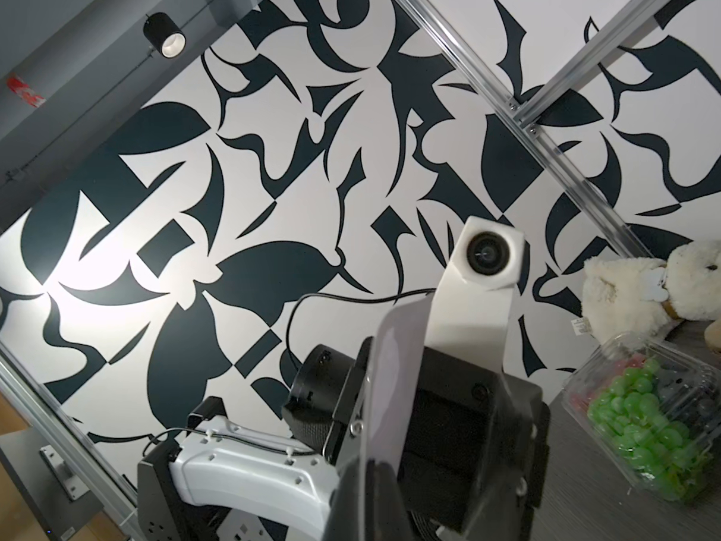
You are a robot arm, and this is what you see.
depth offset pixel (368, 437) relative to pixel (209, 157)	-68.3 centimetres.
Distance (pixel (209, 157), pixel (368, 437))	77.9 centimetres.
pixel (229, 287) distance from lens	76.9 centimetres.
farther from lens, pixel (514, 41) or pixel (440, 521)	Pixel (514, 41).
